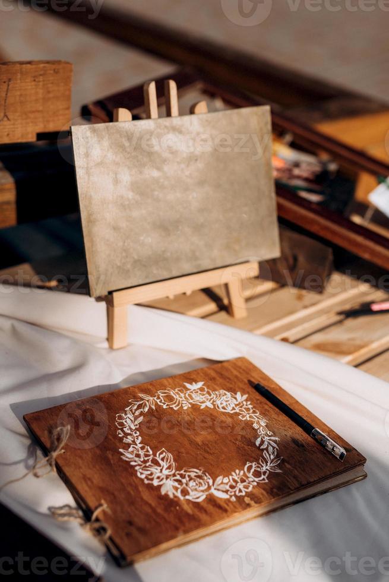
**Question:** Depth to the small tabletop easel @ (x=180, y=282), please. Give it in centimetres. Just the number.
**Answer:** 101.8

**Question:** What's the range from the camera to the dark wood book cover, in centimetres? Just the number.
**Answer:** 82.7

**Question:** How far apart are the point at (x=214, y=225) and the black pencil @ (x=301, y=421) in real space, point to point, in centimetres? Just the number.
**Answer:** 26.1

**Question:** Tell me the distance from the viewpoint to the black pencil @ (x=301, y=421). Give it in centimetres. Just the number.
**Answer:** 87.7

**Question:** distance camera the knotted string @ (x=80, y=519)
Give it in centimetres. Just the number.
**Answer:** 76.1

